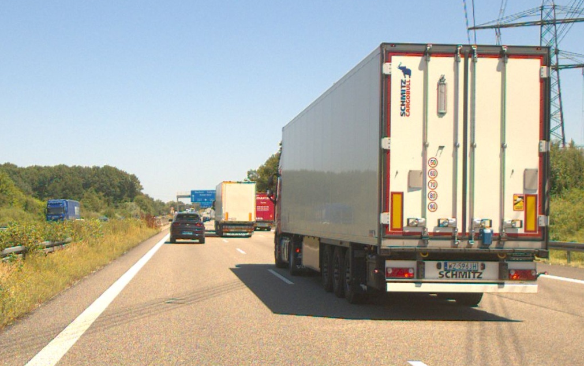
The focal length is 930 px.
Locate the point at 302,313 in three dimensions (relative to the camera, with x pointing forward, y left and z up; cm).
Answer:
(1512, -16, -201)

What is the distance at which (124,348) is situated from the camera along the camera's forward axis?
1093 cm

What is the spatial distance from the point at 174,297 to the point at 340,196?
3.69 m

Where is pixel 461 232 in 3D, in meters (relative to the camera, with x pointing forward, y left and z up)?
(13.46, -2.40, -0.68)

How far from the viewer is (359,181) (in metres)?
16.0

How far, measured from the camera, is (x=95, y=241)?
3549 cm

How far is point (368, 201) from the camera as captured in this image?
50.2 ft

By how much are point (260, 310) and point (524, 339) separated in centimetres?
481

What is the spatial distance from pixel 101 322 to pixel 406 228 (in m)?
4.57

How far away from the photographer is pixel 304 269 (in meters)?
23.5

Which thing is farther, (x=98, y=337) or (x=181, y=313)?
(x=181, y=313)

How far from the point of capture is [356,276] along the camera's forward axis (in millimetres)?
16894

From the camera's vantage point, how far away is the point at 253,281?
74.3 feet

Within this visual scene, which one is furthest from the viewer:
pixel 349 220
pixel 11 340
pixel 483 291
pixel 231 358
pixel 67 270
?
pixel 67 270

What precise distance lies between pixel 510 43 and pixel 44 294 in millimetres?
8869

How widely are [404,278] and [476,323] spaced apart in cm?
176

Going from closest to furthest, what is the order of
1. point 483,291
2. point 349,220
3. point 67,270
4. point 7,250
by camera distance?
point 483,291 < point 349,220 < point 7,250 < point 67,270

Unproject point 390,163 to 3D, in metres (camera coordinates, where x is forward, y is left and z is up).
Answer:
(13.64, -1.41, 0.26)

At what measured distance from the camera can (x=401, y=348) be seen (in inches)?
444

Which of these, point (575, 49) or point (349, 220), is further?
point (349, 220)

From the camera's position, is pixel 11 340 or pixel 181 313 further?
pixel 181 313

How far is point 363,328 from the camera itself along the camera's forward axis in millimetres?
13232

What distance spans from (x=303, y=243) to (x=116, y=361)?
46.5ft
